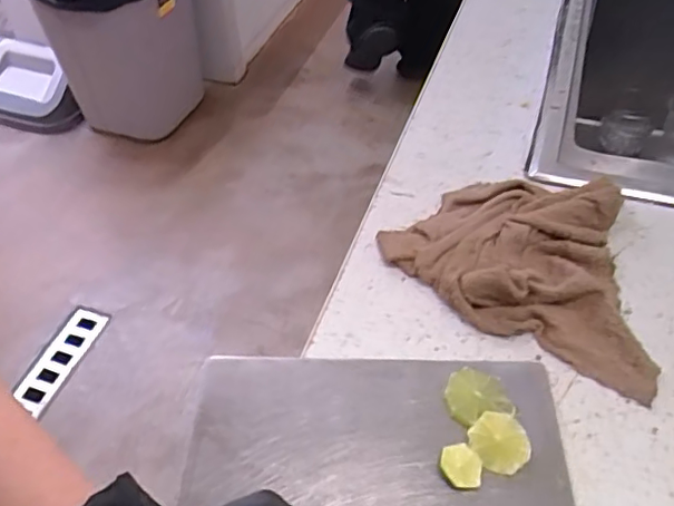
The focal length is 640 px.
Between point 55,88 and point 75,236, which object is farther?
point 55,88

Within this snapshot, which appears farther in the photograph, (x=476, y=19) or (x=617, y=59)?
(x=617, y=59)

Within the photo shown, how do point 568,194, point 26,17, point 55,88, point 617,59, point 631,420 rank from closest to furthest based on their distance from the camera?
point 631,420, point 568,194, point 617,59, point 55,88, point 26,17

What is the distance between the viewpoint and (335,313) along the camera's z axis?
46.9cm

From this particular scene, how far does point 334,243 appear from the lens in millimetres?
1515

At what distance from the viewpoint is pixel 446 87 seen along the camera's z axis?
2.173ft

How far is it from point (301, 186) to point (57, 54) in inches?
32.57

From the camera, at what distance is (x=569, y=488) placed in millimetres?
374

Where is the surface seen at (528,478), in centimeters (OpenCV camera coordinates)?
(11.1, 13.1, 37.9)

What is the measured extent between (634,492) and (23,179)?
70.18 inches

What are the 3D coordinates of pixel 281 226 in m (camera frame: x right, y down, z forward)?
(-0.141, -0.066, 1.611)

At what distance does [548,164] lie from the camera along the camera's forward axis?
56.9cm

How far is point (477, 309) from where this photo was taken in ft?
1.511

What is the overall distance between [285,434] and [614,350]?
224 millimetres

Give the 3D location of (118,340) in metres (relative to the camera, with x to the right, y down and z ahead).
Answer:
(-0.478, 0.191, 1.397)

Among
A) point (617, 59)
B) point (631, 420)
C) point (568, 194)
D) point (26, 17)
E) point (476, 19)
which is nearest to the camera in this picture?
point (631, 420)

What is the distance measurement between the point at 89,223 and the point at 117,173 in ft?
0.739

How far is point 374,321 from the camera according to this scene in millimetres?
463

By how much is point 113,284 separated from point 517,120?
3.722ft

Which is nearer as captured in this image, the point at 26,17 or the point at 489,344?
the point at 489,344

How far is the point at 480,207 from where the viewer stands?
51.5 centimetres

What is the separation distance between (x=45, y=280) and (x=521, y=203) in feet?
4.387

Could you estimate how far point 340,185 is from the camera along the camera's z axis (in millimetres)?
1678
